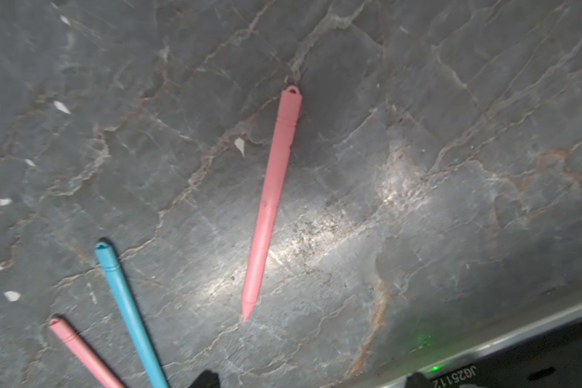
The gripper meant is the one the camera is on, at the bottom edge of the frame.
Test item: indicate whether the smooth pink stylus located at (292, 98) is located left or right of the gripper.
Easy: left.
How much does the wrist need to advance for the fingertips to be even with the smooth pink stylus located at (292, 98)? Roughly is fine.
3 inches or so.
